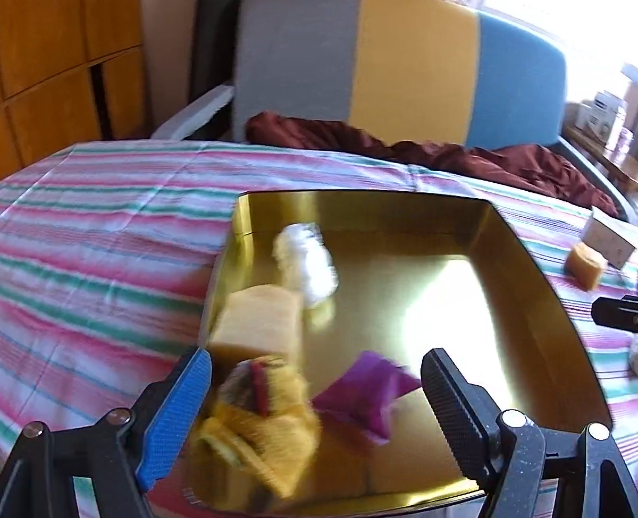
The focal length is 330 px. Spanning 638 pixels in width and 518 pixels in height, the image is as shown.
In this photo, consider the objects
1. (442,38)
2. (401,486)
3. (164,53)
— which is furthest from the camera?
(164,53)

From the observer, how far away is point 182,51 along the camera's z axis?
1.05 metres

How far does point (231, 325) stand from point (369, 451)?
0.408 feet

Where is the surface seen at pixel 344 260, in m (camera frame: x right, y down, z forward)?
(0.025, 0.001, 0.320)

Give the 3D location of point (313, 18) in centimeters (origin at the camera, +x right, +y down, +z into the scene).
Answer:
(-1.4, -72.6, 79.2)

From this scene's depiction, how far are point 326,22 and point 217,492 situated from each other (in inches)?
42.08

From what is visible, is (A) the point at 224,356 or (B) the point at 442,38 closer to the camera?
(A) the point at 224,356

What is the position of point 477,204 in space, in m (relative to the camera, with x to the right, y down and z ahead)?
(0.176, -0.060, 0.329)

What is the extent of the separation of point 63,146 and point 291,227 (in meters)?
0.95

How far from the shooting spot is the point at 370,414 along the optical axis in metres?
0.17

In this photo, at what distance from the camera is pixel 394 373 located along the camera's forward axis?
0.19 m

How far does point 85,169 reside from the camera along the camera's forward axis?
18.29 inches

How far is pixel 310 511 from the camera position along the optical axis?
0.508ft

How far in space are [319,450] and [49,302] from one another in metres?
0.30

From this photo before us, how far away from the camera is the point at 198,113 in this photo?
71.7cm

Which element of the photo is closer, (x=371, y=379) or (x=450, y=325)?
(x=371, y=379)

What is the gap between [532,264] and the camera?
0.26m

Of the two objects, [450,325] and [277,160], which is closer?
[450,325]

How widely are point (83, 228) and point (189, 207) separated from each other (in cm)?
15.2

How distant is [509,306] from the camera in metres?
0.28

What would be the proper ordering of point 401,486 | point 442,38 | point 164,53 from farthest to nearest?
point 164,53 → point 442,38 → point 401,486

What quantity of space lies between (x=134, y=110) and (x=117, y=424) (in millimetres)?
1367

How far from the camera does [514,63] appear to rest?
2.541 feet
